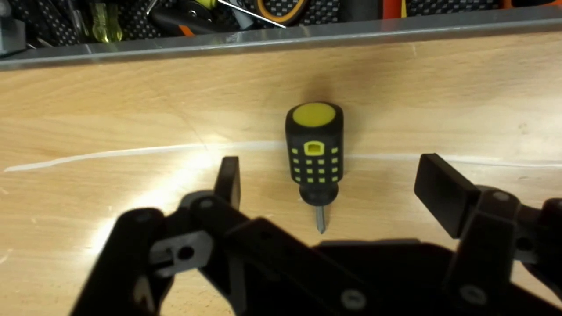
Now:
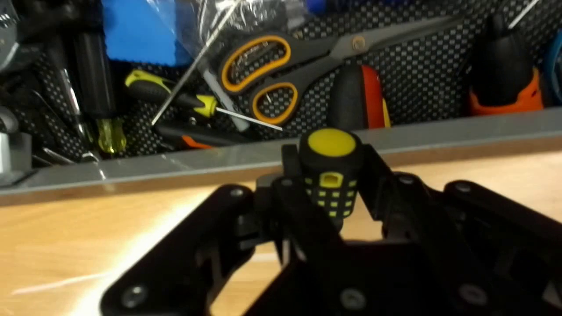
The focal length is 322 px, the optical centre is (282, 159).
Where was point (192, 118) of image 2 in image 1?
[192, 11]
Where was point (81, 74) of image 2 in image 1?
out of view
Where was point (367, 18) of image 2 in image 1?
out of view
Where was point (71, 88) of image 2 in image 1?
out of view
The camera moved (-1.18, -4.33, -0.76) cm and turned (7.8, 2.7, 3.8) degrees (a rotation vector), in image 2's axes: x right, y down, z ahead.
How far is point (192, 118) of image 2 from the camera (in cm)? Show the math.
In image 1: (192, 11)
Lens distortion: small
Without the rotation = (192, 11) rotated by (-7.8, -2.7, -3.8) degrees = (172, 66)
Shift in y = 66 - 118 = -52 px
Pixels from centre = 66 - 159 = -93 px
Depth = (focal length * move down - pixels from centre * move ahead) / shift = (322 * (-4.33) - (-93) * (-0.76)) / (-52) = (-1394.26 - 70.68) / (-52) = -1464.94 / (-52) = 28.2 cm
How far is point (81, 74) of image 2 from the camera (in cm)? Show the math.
In image 1: out of view, so can't triangulate
Estimated depth ≈ 26.8 cm
